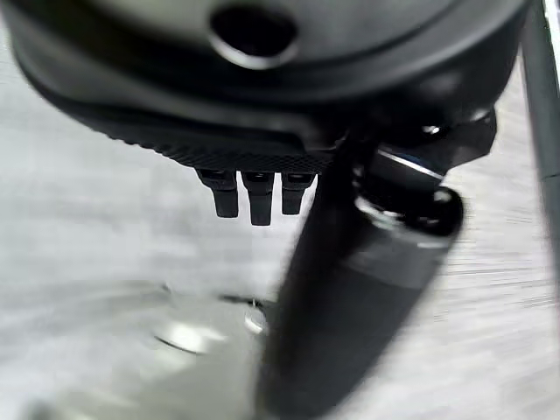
[INFO] the spot at pixel <330, 352> vs the spot at pixel <216, 271> farther: the spot at pixel <216, 271>
[INFO] deeper of the spot at pixel <121, 254> and the spot at pixel <471, 328>: the spot at pixel <471, 328>
[INFO] sensor-to-spot at pixel <71, 234> distance: 51.6 cm
[INFO] less depth (the spot at pixel <362, 320> vs the spot at pixel <31, 24>): the spot at pixel <31, 24>
